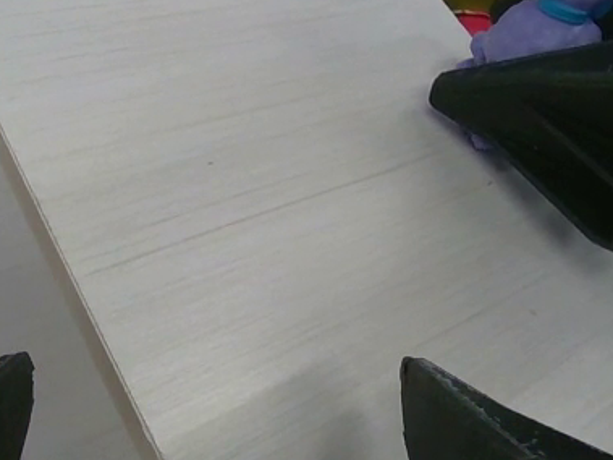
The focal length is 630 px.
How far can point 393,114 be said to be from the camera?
0.763ft

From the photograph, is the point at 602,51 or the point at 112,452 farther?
the point at 112,452

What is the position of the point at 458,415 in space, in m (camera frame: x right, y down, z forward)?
(0.026, 0.032, 0.110)

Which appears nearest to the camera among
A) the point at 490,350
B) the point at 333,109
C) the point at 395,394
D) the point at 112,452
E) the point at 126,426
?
the point at 126,426

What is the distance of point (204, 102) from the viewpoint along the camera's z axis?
19.9cm

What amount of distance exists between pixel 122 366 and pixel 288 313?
0.157ft

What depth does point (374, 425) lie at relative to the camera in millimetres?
164

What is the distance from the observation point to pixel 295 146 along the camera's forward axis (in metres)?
0.205

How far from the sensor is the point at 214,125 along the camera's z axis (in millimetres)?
196

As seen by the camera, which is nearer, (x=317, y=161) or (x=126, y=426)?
(x=126, y=426)

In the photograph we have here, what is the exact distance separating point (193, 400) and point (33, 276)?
331 millimetres

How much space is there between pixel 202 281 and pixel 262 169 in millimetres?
45

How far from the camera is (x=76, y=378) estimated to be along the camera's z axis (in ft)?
1.345

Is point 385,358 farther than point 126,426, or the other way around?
point 385,358

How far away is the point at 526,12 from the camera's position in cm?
20.6

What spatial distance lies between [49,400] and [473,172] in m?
0.310

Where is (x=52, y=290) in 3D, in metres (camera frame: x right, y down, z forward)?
(-0.181, 0.043, 0.434)

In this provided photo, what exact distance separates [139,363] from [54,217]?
45mm

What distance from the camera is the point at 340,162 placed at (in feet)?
0.686

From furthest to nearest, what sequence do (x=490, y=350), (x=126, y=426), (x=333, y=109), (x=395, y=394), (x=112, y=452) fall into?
(x=112, y=452), (x=333, y=109), (x=490, y=350), (x=395, y=394), (x=126, y=426)

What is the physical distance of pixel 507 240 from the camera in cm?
22.1

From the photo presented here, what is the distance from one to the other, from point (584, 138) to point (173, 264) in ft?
0.424

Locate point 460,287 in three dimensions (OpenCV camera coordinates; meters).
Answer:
(0.048, 0.018, 0.202)
